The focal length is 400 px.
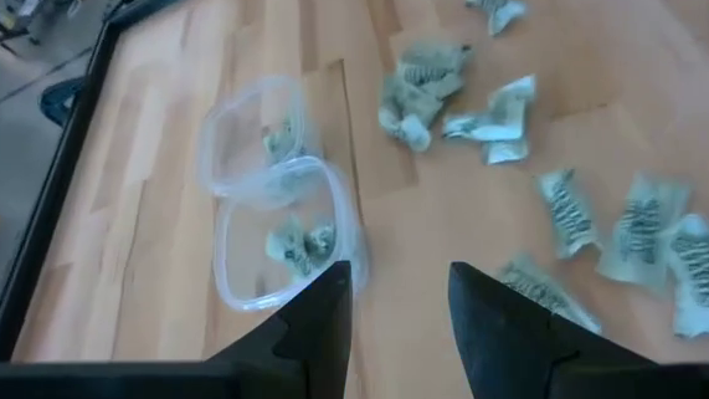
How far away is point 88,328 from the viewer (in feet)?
1.128

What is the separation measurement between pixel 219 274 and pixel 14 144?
349.9 centimetres

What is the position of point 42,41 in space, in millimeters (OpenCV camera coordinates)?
(-2684, -1358, 3531)

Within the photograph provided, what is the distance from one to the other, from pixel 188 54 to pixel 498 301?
512 millimetres

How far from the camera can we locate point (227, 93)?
0.417 m

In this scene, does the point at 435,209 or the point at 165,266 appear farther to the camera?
the point at 165,266

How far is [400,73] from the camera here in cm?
30.7

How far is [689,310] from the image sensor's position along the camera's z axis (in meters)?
0.169

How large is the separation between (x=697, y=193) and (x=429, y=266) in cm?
14.1

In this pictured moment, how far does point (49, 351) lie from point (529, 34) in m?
0.471

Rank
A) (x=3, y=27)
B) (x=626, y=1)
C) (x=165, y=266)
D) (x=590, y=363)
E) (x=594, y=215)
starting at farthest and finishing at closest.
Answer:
(x=3, y=27)
(x=165, y=266)
(x=626, y=1)
(x=594, y=215)
(x=590, y=363)

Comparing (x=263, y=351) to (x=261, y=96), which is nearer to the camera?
(x=263, y=351)

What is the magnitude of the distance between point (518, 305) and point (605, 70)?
0.233 m

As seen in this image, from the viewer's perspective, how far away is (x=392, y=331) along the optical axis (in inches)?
9.04

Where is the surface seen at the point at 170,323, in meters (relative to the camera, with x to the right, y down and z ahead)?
(-0.140, 0.095, 0.306)

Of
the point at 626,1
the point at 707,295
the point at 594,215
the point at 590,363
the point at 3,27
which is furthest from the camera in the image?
the point at 3,27

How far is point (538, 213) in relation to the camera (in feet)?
0.735

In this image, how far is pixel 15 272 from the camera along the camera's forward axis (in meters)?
0.403

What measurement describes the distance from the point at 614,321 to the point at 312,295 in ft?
0.560

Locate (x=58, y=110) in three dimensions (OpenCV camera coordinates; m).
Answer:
(-0.391, -0.118, 0.540)

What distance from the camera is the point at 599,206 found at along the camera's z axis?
21.1cm

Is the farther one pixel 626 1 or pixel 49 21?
pixel 49 21

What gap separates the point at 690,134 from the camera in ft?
0.681
